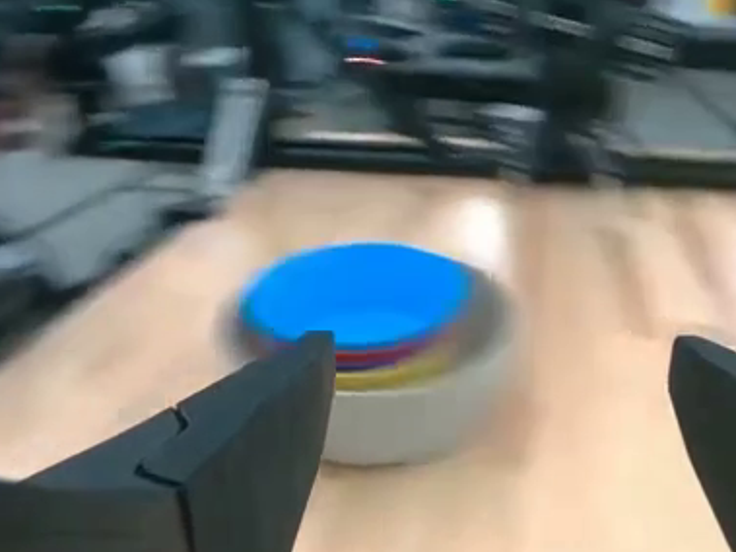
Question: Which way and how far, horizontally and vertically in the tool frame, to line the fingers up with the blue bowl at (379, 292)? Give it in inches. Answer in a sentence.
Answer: It's 2 in left and 4 in down.

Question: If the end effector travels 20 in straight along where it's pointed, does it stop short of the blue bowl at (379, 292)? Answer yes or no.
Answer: no

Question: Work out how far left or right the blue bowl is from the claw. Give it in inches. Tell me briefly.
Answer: Probably 2 in left.

